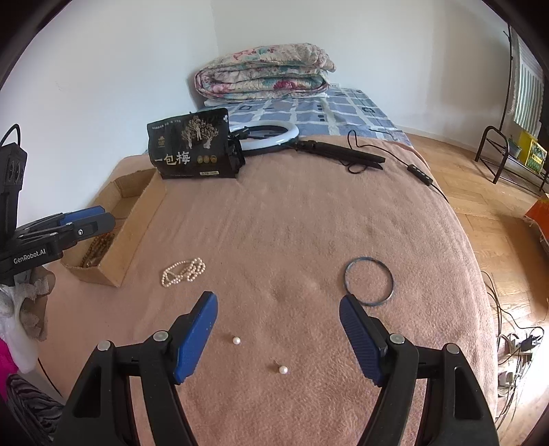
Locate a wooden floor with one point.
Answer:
(498, 220)

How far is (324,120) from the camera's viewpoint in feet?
2.20

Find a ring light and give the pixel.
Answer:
[271, 136]

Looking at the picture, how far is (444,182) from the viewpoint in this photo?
0.89 meters

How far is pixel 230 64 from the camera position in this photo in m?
0.78

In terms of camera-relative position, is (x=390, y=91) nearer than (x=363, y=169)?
No

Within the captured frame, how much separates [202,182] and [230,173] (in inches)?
2.66

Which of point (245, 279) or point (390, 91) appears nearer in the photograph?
point (245, 279)

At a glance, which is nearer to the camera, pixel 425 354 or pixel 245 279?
pixel 425 354

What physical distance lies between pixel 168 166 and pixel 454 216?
64.0 centimetres

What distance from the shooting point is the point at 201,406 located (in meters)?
0.17

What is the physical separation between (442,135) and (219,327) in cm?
204.1

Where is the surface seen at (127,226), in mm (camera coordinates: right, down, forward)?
(-247, -20, 288)

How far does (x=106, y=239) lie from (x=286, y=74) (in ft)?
3.46

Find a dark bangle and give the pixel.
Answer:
(369, 281)

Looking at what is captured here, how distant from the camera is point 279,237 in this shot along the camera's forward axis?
1.010 ft

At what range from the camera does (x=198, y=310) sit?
0.303 feet

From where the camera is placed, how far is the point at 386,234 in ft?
0.96

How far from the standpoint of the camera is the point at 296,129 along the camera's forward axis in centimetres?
51.9

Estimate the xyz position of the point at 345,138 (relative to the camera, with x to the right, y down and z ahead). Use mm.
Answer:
(190, -273, 508)
